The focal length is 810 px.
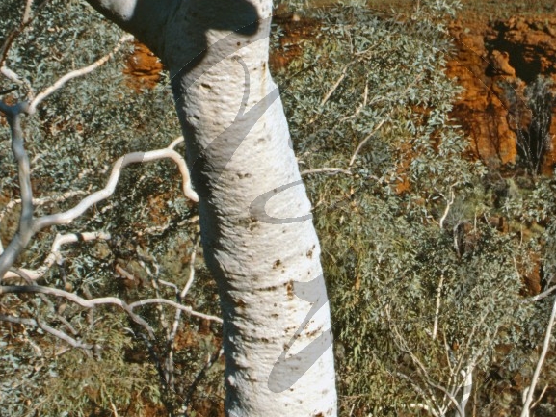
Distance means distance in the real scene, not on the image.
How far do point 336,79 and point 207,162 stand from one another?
4.97 meters

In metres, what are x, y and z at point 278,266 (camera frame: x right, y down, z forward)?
(0.00, 0.12, 1.66)

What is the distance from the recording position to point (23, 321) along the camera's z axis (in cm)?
523

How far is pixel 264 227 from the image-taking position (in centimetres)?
164

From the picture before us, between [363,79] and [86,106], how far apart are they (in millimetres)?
2325

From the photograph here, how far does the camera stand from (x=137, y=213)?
253 inches

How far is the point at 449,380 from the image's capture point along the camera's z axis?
6.99m

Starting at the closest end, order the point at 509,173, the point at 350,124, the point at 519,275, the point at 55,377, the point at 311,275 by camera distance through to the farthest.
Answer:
the point at 311,275
the point at 55,377
the point at 350,124
the point at 519,275
the point at 509,173

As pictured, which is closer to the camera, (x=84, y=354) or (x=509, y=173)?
(x=84, y=354)

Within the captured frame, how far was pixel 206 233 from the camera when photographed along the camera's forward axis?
1.72 meters

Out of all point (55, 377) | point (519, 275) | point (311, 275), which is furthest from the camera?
point (519, 275)

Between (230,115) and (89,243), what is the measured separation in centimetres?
493

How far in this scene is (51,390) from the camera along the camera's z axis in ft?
15.9

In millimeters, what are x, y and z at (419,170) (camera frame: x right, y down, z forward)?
(1201, -318, 6817)

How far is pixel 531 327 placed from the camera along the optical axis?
330 inches

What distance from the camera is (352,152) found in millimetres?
6490

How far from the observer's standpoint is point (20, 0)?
552 centimetres

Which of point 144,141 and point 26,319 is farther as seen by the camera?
point 144,141

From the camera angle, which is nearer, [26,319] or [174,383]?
[26,319]

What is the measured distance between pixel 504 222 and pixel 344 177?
25.3 ft

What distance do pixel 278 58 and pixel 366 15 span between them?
1.81m

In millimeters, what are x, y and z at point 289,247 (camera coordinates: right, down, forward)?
(25, 80, 1671)

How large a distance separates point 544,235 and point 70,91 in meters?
4.61
